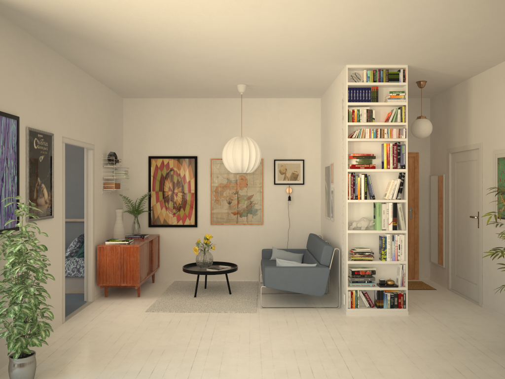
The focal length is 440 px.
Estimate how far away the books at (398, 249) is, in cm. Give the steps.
Edges: (398, 235), (398, 260)
Actual size ~ 29.8 cm
Size in the image = 260 - 235 = 25 px
Depth = focal length * actual size / size in the image = 440 * 29.8 / 25 = 524.5 cm
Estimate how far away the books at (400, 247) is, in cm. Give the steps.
Edges: (400, 234), (399, 261)
Actual size ~ 31.0 cm
Size in the image = sqrt((400 - 399)**2 + (261 - 234)**2) = 27 px
Depth = focal length * actual size / size in the image = 440 * 31.0 / 27 = 505.2 cm
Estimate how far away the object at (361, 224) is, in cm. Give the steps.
Edges: (348, 223), (374, 223)
Actual size ~ 31.3 cm
Size in the image = 374 - 348 = 26 px
Depth = focal length * actual size / size in the image = 440 * 31.3 / 26 = 529.7 cm
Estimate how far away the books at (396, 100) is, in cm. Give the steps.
Edges: (385, 100), (405, 100)
Actual size ~ 24.0 cm
Size in the image = 405 - 385 = 20 px
Depth = focal length * actual size / size in the image = 440 * 24.0 / 20 = 528.0 cm
